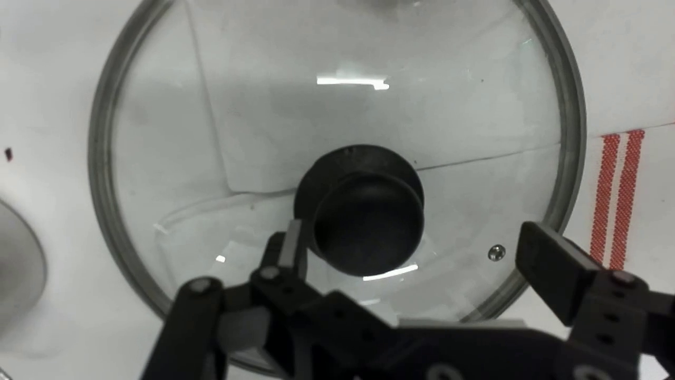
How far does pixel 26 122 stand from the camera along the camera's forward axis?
19.0 centimetres

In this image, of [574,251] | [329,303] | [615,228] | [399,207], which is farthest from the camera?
[615,228]

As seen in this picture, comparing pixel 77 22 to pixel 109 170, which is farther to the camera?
pixel 109 170

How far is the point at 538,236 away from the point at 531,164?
0.288 feet

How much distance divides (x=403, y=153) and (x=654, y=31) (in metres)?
0.15

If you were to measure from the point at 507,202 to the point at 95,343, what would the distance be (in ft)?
0.84

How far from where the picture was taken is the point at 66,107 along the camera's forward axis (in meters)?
0.19

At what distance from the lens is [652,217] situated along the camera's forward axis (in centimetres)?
24.1

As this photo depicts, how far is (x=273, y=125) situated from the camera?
200 mm

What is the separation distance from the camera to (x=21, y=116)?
0.19 m

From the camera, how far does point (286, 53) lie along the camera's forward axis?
190 mm

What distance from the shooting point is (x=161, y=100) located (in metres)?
0.19

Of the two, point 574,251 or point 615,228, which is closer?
point 574,251

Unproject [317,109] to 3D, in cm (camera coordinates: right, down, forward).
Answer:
(-1.1, -4.2, 20.0)

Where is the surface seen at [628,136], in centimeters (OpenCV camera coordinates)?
(16.4, -3.1, 22.0)

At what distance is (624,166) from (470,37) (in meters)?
0.12

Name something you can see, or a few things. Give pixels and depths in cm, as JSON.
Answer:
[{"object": "dark knob", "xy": [368, 224], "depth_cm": 16.0}]

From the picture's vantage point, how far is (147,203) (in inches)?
8.14
